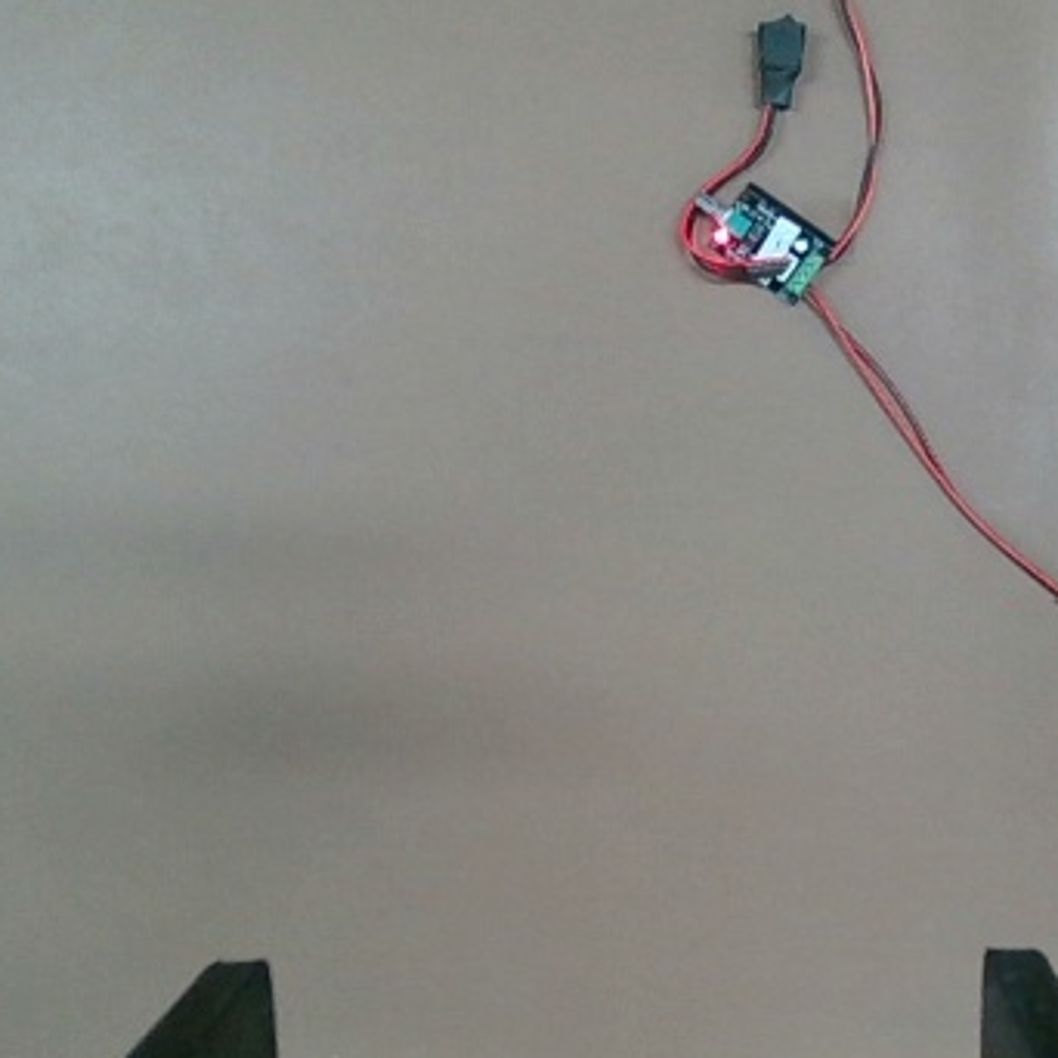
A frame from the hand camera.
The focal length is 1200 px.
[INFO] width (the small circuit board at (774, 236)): 33 mm
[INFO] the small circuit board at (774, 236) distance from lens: 544 mm
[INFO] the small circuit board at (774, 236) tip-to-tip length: 50 mm
